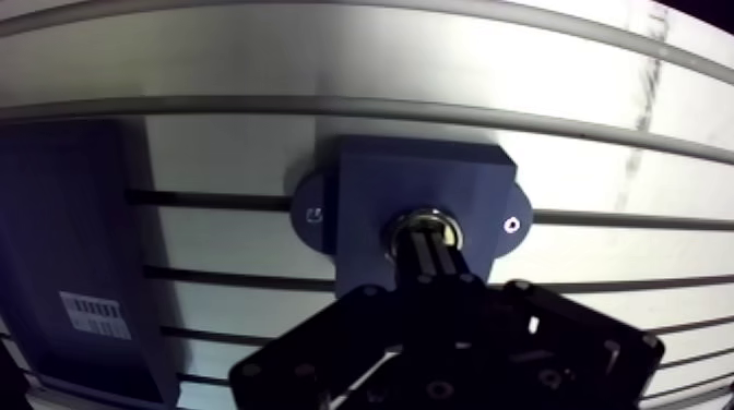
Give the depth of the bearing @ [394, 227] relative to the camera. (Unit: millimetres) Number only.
177
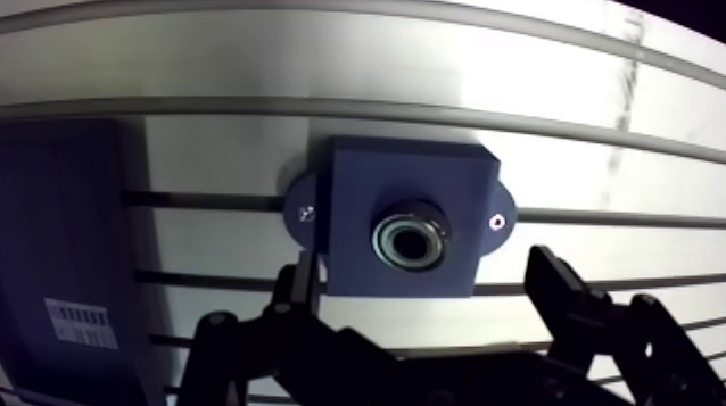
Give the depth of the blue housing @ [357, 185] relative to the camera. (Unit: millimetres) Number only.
189
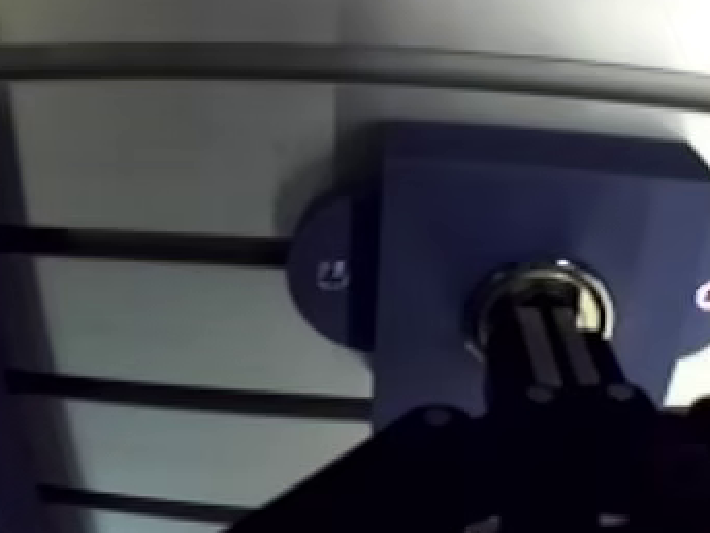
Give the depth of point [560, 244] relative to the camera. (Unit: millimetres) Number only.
170
